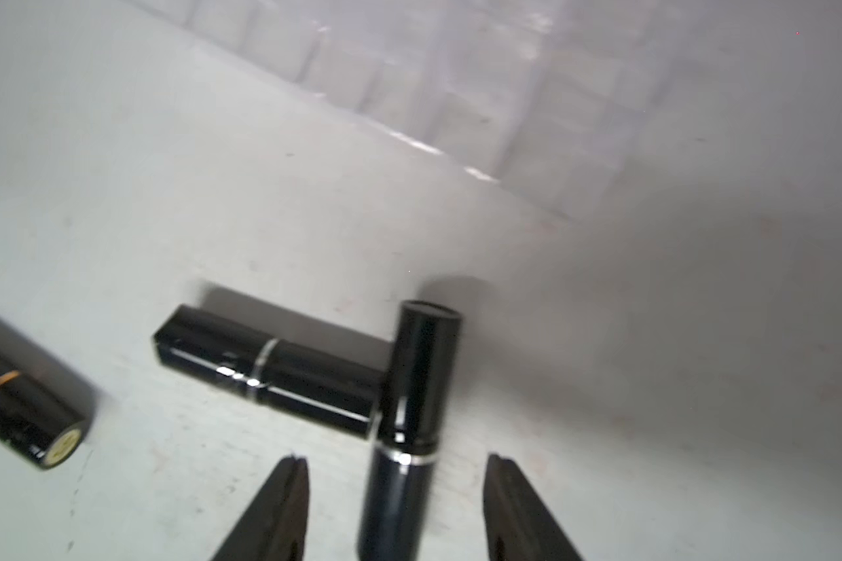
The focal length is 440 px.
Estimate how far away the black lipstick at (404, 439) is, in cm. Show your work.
Physical size ≈ 1.9 cm
Opposite edges: (374, 434), (438, 445)
Apparent size = sqrt((438 - 374)^2 + (445 - 434)^2) = 65 px
Distance = focal length * physical size / apparent size = 440 * 1.9 / 65 = 12.9 cm
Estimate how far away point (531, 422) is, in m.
0.143
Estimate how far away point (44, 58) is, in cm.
17.2
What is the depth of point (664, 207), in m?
0.136
